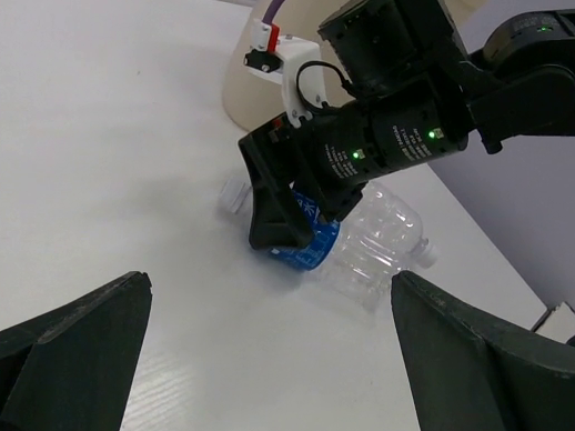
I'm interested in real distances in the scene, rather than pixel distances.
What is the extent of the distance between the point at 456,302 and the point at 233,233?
1.086 ft

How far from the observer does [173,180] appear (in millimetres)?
430

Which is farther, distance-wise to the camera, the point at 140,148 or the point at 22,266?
the point at 140,148

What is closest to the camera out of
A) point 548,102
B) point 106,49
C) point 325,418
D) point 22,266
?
point 548,102

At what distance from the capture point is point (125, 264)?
346 mm

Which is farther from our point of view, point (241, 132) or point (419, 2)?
point (241, 132)

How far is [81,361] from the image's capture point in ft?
0.326

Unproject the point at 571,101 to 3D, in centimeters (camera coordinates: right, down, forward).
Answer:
(15.9, -6.4, 24.3)

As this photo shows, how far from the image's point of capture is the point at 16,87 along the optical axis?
1.316 feet

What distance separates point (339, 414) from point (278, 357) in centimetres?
7.1

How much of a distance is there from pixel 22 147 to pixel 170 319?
193 mm

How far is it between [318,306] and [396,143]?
0.190m

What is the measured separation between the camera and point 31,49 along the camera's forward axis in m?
0.443

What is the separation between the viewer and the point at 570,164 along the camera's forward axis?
0.659 meters

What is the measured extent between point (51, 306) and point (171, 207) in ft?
0.464

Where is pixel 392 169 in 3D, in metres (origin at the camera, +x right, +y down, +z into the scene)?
(0.077, -0.034, 0.321)

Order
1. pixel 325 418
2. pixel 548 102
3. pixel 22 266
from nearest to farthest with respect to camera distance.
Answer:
pixel 548 102, pixel 22 266, pixel 325 418

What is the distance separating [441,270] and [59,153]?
46.6 centimetres

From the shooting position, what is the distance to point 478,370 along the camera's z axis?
83 mm

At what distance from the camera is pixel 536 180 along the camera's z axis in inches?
27.37

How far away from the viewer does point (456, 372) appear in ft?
0.307

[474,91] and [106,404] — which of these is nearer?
[106,404]

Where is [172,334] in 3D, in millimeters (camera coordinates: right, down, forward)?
(-88, 92, 329)
